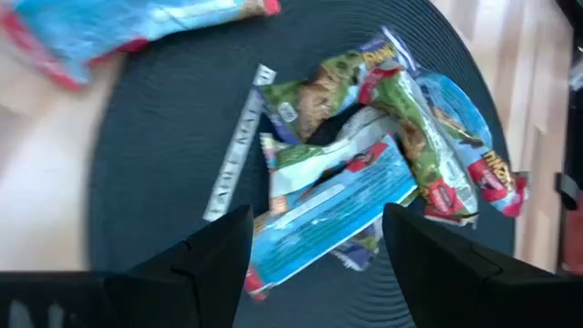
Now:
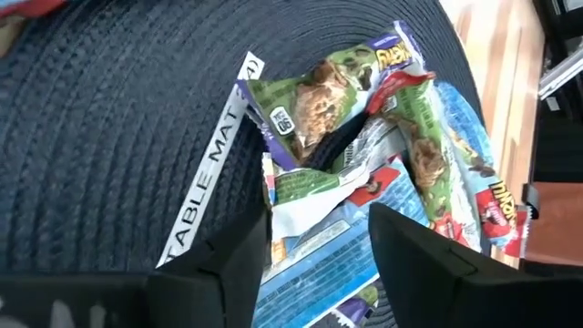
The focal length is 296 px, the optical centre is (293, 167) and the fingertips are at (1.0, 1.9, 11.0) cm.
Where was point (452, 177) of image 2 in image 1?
[439, 148]
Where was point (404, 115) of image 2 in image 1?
[385, 101]
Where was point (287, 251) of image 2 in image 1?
[289, 206]
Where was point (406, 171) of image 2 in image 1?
[395, 146]
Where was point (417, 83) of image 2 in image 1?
[391, 75]
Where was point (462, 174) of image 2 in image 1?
[450, 146]
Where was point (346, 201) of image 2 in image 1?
[343, 169]
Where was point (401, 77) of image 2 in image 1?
[379, 72]
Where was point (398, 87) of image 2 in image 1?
[379, 80]
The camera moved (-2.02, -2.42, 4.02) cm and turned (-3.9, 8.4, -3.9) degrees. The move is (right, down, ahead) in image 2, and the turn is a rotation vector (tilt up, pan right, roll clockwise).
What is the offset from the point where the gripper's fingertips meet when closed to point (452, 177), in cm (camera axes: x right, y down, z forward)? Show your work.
Same point in image 1: (439, 148)
Lens distortion: small
Corrected for the turn = (439, 148) rotated by (3.9, -8.4, 3.9) degrees = (391, 137)
Parallax in x = 391 - 452 = -61 px
Pixels from centre = 391 - 293 = 98 px
Depth = (focal length × move right - pixels from centre × move ahead) / parallax = (296 × (-2.02) - 98 × 4.02) / (-61) = (-597.92 - 393.96) / (-61) = -991.88 / (-61) = 16.3 cm
Right of the camera = (x - centre x) × depth / focal length = (452 - 293) × 16.3 / 296 = 8.8 cm
Down from the camera = (y - centre y) × depth / focal length = (177 - 167) × 16.3 / 296 = 0.6 cm
Offset = (right, down, depth) - fingertips = (8.8, 0.6, 16.3) - (1.0, 1.9, 11.0) = (7.8, -1.3, 5.3) cm
Would the fingertips close on that exact spot? no
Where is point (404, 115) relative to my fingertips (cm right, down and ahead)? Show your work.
Same point in image 1: (385, 101)
Lens distortion: small
Corrected for the turn = (385, 101) rotated by (3.9, -8.4, 3.9) degrees = (345, 87)
Parallax in x = 345 - 404 = -59 px
Pixels from centre = 345 - 293 = 52 px
Depth = (focal length × move right - pixels from centre × move ahead) / parallax = (296 × (-2.02) - 52 × 4.02) / (-59) = (-597.92 - 209.04) / (-59) = -806.96 / (-59) = 13.7 cm
Right of the camera = (x - centre x) × depth / focal length = (404 - 293) × 13.7 / 296 = 5.1 cm
Down from the camera = (y - centre y) × depth / focal length = (115 - 167) × 13.7 / 296 = -2.4 cm
Offset = (right, down, depth) - fingertips = (5.1, -2.4, 13.7) - (1.0, 1.9, 11.0) = (4.1, -4.3, 2.7) cm
Would the fingertips close on that exact spot? no
